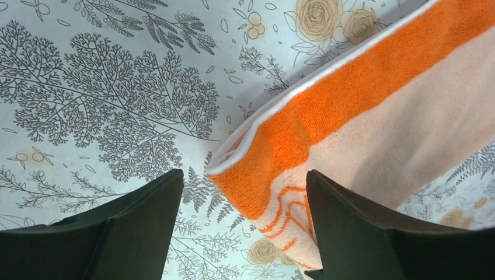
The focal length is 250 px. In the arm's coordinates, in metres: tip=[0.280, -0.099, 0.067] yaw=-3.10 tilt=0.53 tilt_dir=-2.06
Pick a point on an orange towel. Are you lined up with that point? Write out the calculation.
Orange towel: pixel (384, 119)
Where the gripper would land: (233, 155)
Offset right in the image ≈ 0.143 m
Offset up in the image ≈ 0.007 m
Image right, in the arm's axes = (cos(yaw), sin(yaw)) = (cos(-3.10), sin(-3.10)) = (-0.999, -0.042)
Image up, in the arm's axes = (-sin(yaw), cos(yaw)) = (0.042, -0.999)
Move = offset right * image right + offset up * image up = 0.143 * (-0.999, -0.042) + 0.007 * (0.042, -0.999) = (-0.143, -0.013) m
New position = tip + move = (0.280, -0.099) + (-0.143, -0.013) = (0.137, -0.112) m
Distance to move = sqrt((-0.143)^2 + (-0.013)^2) = 0.144 m
Lined up (within 0.02 m)? 0.144 >= 0.02, so no
